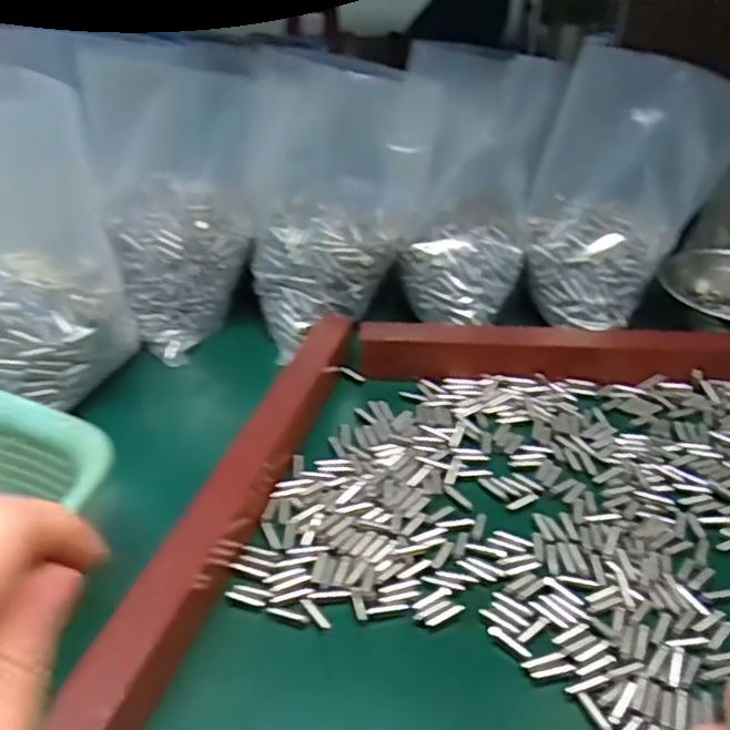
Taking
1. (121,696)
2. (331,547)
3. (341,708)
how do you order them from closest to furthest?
1. (121,696)
2. (341,708)
3. (331,547)

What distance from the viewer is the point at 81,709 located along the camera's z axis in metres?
0.27

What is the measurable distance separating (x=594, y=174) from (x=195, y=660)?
43.3 centimetres

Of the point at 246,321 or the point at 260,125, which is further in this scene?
the point at 246,321

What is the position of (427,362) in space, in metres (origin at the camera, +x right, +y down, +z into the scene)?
(0.049, -0.002, 0.533)

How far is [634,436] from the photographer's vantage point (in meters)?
0.47

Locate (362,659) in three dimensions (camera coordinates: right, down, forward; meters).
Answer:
(-0.001, 0.146, 0.340)

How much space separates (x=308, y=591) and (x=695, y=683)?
0.634 feet

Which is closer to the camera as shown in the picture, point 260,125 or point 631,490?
point 631,490

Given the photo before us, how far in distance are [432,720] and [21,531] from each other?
23.5 cm

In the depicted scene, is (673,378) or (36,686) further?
(673,378)

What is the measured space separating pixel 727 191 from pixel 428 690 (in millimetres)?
496

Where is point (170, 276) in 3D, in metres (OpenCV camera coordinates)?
(-0.153, -0.070, 0.542)

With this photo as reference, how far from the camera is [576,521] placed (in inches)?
16.11

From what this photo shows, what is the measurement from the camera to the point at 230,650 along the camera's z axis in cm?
34.0

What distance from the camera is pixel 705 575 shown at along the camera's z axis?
0.38m

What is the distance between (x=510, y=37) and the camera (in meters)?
0.76

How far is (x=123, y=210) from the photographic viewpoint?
55.0cm

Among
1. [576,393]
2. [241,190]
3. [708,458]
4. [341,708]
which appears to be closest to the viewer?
[341,708]

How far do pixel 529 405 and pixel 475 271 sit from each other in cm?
12.1

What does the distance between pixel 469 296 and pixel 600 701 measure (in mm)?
314

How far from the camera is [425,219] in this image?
55.2 centimetres

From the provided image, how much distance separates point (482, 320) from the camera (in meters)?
0.56
